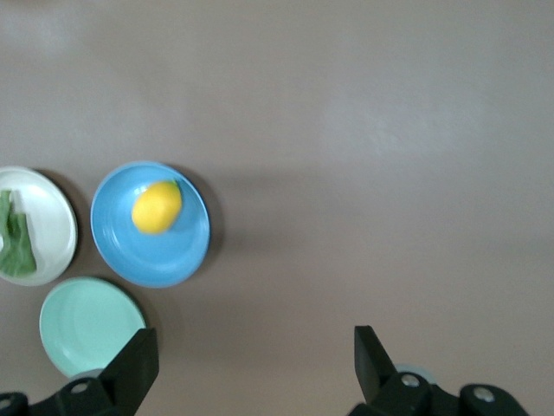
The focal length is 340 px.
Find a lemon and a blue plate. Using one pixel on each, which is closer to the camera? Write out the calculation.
Lemon: pixel (157, 208), depth ≈ 49.1 cm
Blue plate: pixel (160, 260), depth ≈ 55.7 cm
Comparison: 49.1 < 55.7
Closer: lemon
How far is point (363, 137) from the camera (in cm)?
48.6
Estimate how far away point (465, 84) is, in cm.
45.5
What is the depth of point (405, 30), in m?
0.456
